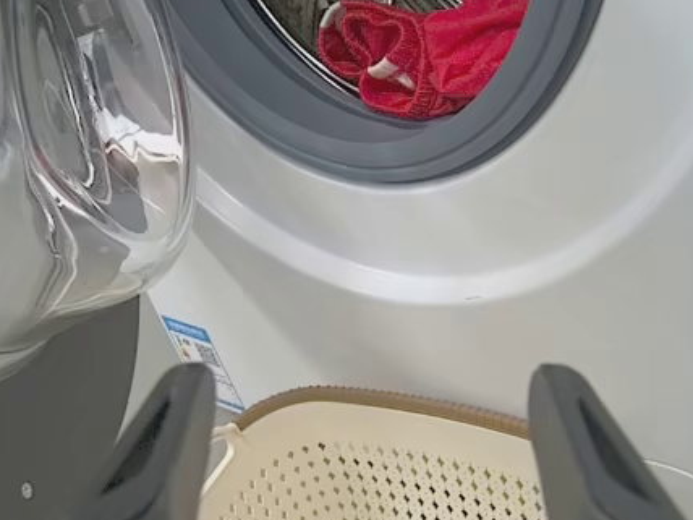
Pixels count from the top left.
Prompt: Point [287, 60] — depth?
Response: approximately 592 millimetres

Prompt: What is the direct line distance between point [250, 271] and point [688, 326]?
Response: approximately 333 millimetres

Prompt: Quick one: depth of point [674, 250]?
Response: approximately 389 millimetres

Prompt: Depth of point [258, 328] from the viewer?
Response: approximately 667 millimetres

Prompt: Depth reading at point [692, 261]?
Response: approximately 386 millimetres

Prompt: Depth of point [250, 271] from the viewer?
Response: approximately 625 millimetres

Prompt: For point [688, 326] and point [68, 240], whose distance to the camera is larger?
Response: point [688, 326]

